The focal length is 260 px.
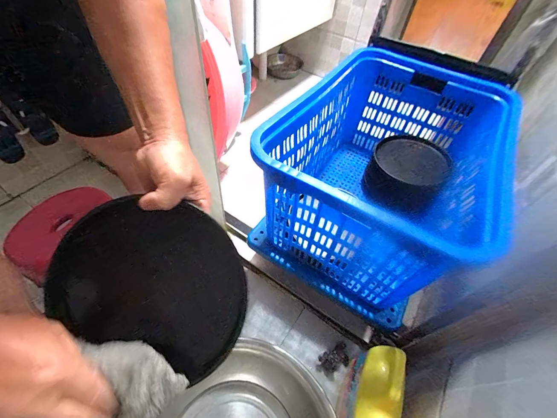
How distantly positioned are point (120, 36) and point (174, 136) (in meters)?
0.122

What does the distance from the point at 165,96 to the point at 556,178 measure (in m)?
0.752

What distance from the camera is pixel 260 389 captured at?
67.5 centimetres

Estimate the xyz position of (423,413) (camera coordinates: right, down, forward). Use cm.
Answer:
(26.1, 36.7, 47.6)

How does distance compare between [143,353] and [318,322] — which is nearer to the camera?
[143,353]

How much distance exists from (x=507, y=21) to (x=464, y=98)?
37.4 cm

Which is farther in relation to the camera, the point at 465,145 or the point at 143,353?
the point at 465,145

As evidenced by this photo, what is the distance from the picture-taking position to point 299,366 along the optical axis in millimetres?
600

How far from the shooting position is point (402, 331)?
77.1 cm

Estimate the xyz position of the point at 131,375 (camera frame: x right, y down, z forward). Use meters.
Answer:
(-0.150, 0.169, 0.269)

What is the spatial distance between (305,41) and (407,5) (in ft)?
1.790

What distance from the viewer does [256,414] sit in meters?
0.651

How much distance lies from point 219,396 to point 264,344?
19.4 cm

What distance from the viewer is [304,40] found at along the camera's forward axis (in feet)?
5.164

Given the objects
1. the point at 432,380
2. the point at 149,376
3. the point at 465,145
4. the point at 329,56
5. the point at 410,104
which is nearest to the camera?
the point at 149,376

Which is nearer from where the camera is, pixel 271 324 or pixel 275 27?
pixel 271 324

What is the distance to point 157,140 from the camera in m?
0.313

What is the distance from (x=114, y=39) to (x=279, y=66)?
5.106ft

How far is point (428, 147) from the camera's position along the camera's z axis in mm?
874

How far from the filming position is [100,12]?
11.42 inches

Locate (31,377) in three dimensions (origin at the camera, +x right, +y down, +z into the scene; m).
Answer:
(-0.202, 0.137, 0.216)

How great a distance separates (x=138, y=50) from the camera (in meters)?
0.307

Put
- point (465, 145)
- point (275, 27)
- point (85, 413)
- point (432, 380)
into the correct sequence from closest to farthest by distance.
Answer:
point (85, 413)
point (432, 380)
point (465, 145)
point (275, 27)
